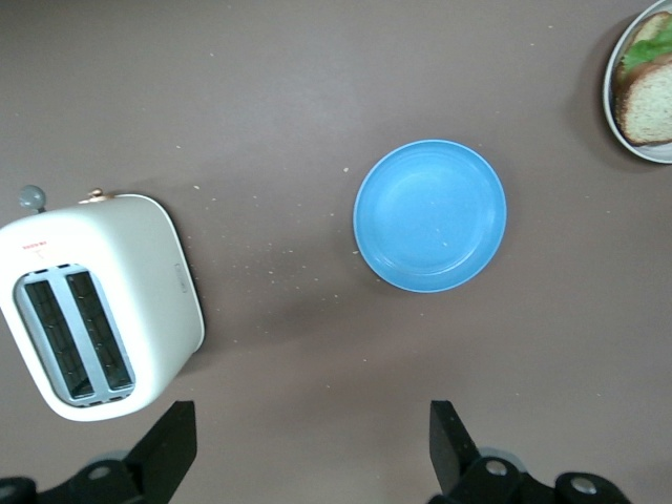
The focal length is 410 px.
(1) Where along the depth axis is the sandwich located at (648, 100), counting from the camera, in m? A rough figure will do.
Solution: Approximately 0.50 m.
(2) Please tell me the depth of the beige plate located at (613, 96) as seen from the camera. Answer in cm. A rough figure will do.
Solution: Close to 51 cm.
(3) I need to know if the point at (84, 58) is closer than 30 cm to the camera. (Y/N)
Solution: N
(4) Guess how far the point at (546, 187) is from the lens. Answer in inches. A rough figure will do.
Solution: It's 21 in away.
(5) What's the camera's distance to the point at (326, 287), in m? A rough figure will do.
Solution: Its depth is about 0.57 m.
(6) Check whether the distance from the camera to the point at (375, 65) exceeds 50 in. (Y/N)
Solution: N
